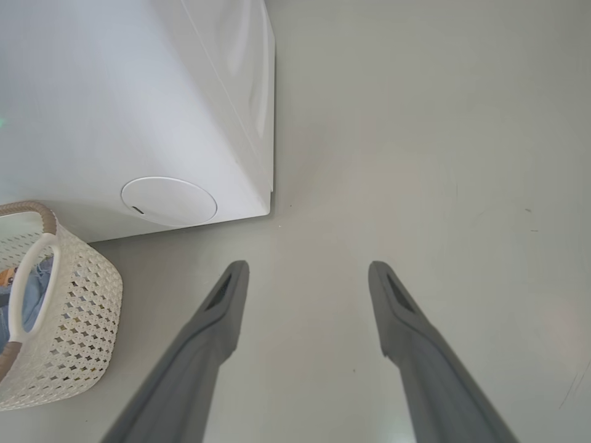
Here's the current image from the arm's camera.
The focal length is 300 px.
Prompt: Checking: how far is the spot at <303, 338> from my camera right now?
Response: About 0.321 m

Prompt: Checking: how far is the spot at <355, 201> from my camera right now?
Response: About 0.389 m

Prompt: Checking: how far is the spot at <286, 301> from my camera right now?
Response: About 0.346 m

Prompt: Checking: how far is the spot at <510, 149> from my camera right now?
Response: About 0.372 m

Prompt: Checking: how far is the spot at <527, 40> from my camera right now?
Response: About 0.460 m

